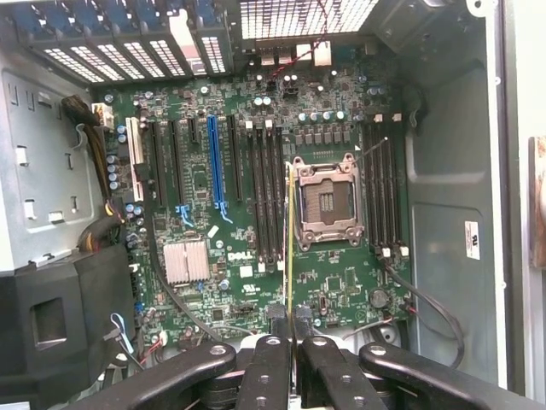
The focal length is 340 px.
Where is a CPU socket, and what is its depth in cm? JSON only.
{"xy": [328, 187], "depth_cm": 36.9}
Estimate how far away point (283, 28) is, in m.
0.307
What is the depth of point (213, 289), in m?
0.374
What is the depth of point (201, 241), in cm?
37.0
